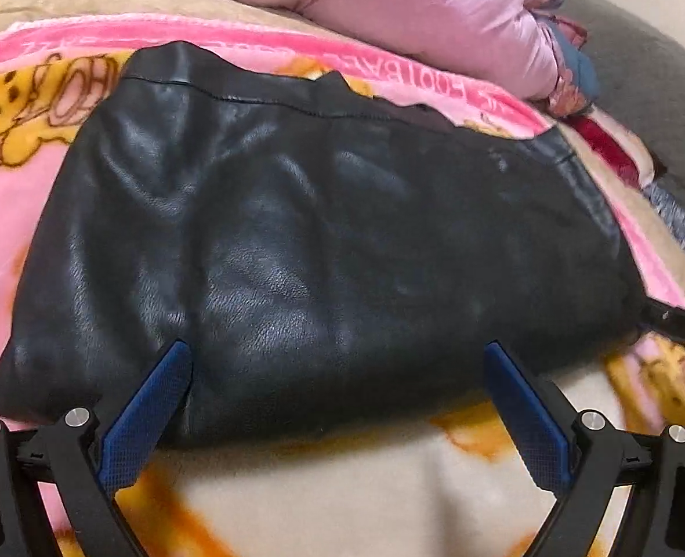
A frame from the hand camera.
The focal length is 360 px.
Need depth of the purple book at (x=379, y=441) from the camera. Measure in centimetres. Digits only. not visible
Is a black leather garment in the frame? yes
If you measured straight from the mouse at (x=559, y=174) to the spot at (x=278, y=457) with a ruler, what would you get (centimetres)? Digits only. not in frame
